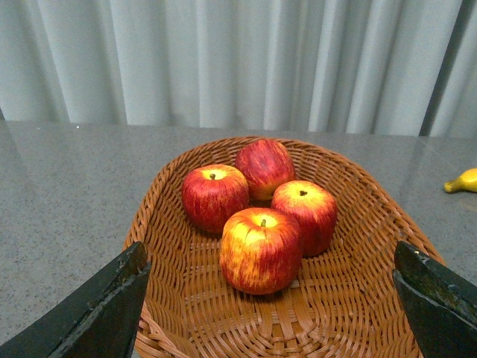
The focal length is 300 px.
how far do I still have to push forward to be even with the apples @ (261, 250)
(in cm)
Still 9.3 centimetres.
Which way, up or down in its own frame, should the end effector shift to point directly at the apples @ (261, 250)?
It's down.
